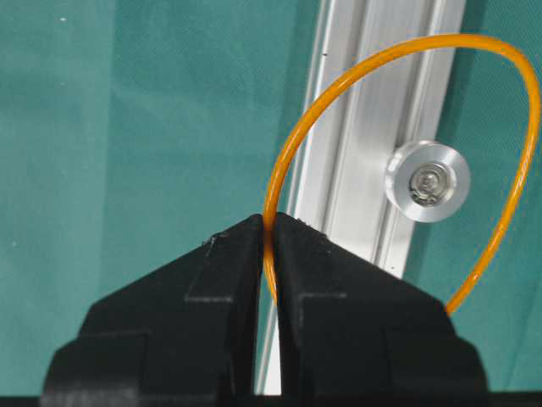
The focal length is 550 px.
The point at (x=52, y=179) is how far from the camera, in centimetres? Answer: It's about 26.6 centimetres away.
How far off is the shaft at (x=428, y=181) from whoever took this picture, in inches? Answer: Roughly 8.4 inches.
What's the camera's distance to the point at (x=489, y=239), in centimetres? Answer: It's 29.8 centimetres away.
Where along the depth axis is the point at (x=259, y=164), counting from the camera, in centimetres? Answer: Close to 27.3 centimetres.
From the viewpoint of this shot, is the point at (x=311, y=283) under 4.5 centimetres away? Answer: Nope
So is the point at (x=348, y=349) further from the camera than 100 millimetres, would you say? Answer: Nope
